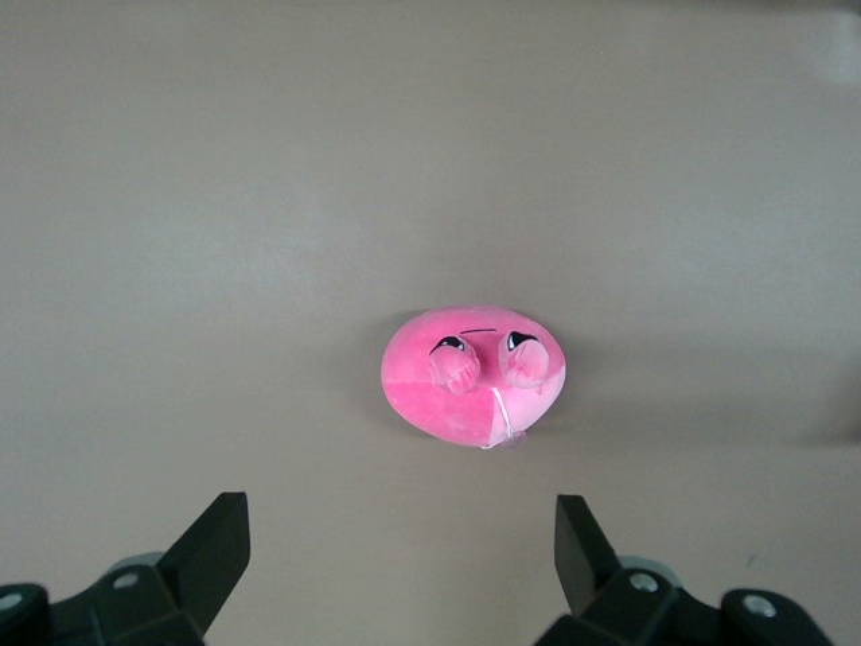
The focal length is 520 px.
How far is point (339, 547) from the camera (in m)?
0.645
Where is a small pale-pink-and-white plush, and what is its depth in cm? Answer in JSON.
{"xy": [474, 373], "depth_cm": 44.4}
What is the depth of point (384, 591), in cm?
64.8
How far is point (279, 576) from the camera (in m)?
0.648
